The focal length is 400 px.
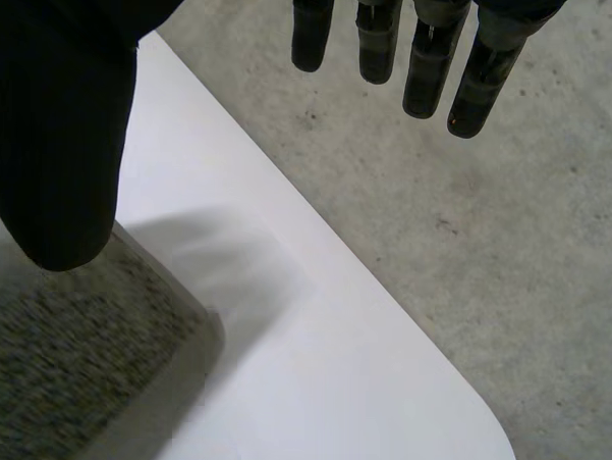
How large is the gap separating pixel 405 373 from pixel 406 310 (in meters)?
0.151

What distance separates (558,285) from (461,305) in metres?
0.108

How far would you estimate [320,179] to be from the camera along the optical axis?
50.8 centimetres

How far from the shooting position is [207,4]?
50.2 cm

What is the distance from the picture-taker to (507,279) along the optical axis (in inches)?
18.69

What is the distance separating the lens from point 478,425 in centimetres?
42.5

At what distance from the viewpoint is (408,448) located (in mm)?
280

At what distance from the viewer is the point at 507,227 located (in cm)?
46.4

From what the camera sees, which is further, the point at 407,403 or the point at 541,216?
the point at 541,216

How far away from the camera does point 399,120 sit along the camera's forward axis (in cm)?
47.1

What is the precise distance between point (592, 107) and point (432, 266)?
0.238 m

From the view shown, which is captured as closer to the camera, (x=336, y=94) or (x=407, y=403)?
(x=407, y=403)

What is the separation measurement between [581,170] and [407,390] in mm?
304

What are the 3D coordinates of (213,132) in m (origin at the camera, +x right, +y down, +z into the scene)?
(-0.099, -0.105, 0.427)

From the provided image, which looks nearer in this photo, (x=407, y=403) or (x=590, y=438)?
(x=407, y=403)

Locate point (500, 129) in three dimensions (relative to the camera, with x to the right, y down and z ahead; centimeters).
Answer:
(21.6, -11.2, 44.6)

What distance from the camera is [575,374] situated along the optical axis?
0.475 metres

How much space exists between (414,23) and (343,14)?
0.083m

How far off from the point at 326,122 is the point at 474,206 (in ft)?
0.660

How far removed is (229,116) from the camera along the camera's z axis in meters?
0.512

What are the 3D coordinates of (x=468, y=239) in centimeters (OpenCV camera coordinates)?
(19.2, 1.1, 47.7)
